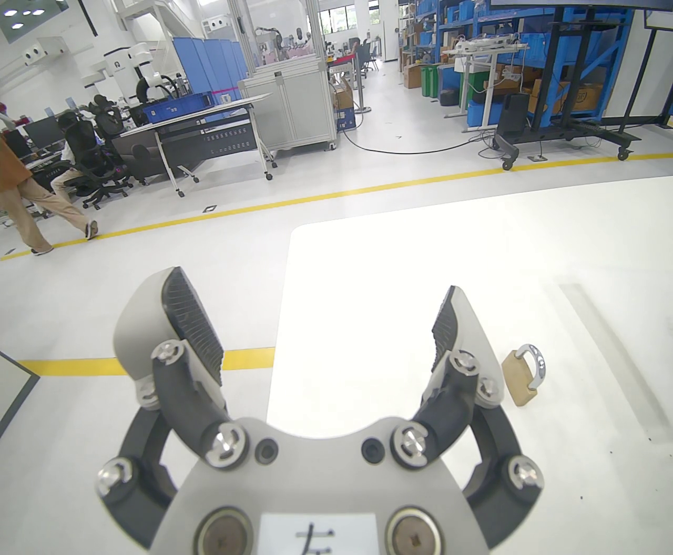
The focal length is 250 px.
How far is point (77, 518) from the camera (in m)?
0.787
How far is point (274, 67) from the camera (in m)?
2.514
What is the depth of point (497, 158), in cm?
208.4
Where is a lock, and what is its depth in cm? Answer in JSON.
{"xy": [522, 384], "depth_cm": 23.2}
